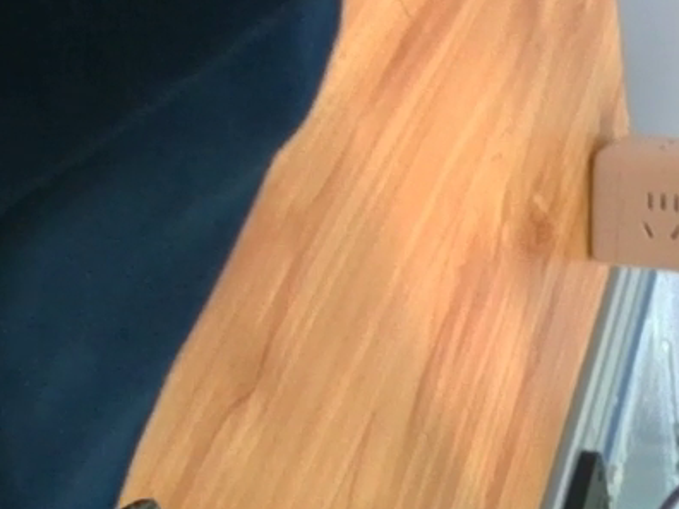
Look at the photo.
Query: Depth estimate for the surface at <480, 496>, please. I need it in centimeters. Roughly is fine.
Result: 42 cm
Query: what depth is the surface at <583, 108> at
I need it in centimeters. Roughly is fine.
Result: 51 cm
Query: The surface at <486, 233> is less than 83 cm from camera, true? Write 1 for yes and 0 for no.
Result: 1
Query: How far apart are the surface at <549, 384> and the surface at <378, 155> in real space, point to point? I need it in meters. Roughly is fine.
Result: 0.22 m
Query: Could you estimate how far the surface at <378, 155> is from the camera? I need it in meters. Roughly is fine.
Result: 0.31 m
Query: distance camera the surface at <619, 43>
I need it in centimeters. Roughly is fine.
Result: 57 cm
